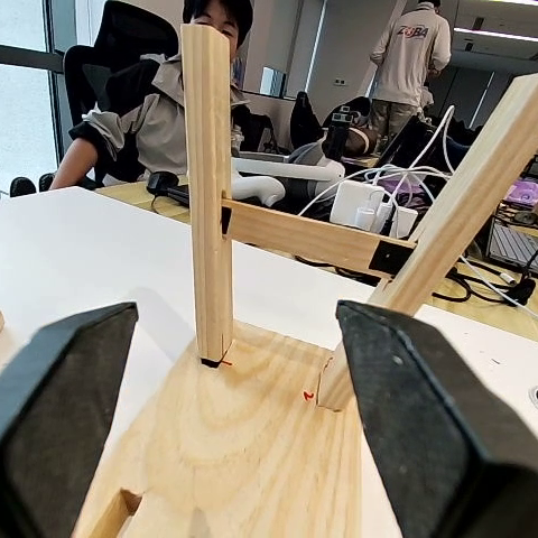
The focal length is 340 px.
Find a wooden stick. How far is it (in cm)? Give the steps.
Pixel: (206, 55)
Edge pixels: (204, 26), (215, 363)
Apparent size = √((215 − 204)² + (363 − 26)²) = 337 px
Actual size ≈ 20.8 cm
Depth = focal length × actual size ÷ apparent size = 340 × 20.8 ÷ 337 = 21.0 cm
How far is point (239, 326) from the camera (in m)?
0.297
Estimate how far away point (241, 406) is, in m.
0.222
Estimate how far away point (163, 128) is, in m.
1.057
